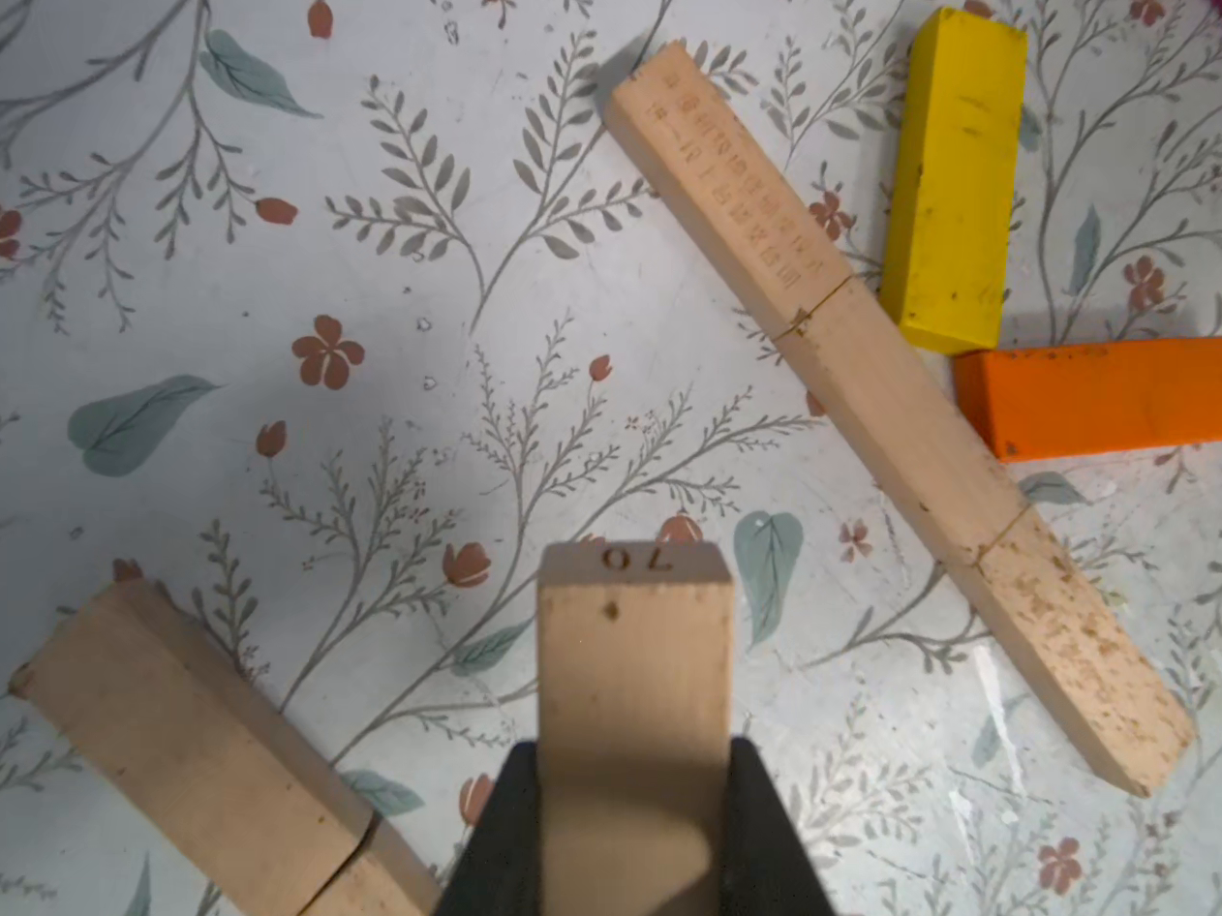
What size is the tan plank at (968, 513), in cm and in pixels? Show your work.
True size ~ 22.2 cm
Edges: (635, 72), (1167, 776)
Apparent size = sqrt((1167 - 635)**2 + (776 - 72)**2) = 882 px
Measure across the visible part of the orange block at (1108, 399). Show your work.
True size ~ 2.8 cm
Edges: (1104, 344), (1112, 450)
Apparent size = sqrt((1112 - 1104)**2 + (450 - 344)**2) = 106 px
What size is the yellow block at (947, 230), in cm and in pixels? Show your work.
True size ~ 9.1 cm
Edges: (935, 351), (971, 14)
Apparent size = sqrt((971 - 935)**2 + (351 - 14)**2) = 339 px
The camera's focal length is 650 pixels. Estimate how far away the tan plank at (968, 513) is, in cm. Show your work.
Depth = focal length * true size / apparent size = 650 * 22.2 / 882 = 16.4 cm
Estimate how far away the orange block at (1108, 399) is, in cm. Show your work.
Depth = focal length * true size / apparent size = 650 * 2.8 / 106 = 17.2 cm
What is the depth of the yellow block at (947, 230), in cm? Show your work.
Depth = focal length * true size / apparent size = 650 * 9.1 / 339 = 17.4 cm
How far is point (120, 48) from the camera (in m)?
0.161
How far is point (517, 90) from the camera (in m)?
0.176
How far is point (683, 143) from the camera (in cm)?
16.7
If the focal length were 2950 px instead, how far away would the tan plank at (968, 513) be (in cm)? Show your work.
Depth = focal length * true size / apparent size = 2950 * 22.2 / 882 = 74.3 cm
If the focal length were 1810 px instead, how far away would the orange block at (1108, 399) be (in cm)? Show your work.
Depth = focal length * true size / apparent size = 1810 * 2.8 / 106 = 47.8 cm
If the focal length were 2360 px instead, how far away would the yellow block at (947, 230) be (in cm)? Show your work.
Depth = focal length * true size / apparent size = 2360 * 9.1 / 339 = 63.4 cm
